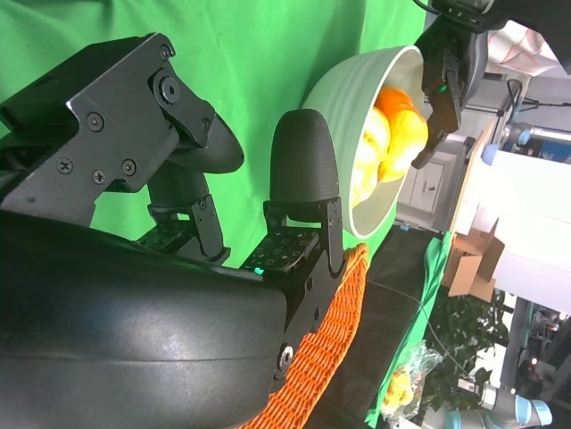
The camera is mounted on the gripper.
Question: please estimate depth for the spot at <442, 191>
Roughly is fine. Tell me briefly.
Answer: Somewhere near 2.3 m.

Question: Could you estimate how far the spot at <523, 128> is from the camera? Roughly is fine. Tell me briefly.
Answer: 2.7 m or so.

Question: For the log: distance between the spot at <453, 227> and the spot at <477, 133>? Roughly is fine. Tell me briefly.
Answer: Estimated: 0.7 m.

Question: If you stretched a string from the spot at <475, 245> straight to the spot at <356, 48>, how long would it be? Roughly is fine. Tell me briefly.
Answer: It comes to 2.3 m.

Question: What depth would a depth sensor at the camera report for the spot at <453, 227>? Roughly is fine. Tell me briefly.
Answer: 2.2 m, roughly.

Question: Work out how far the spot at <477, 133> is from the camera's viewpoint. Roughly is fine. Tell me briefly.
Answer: Roughly 2.3 m from the viewpoint.

